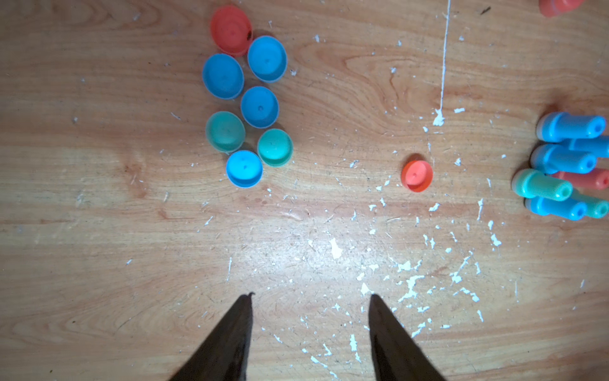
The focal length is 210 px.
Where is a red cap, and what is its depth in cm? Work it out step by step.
Position in the image: (416, 175)
Edges: (409, 189), (425, 161)
Span in the image = √((425 − 409)² + (189 − 161)²) = 32 px
Physical span ≈ 2.7 cm
Distance = focal length × physical span / span in the image = 210 × 2.7 / 32 = 17.7 cm
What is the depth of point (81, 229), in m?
0.154
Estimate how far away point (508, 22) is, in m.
0.178
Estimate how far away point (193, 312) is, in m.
0.183
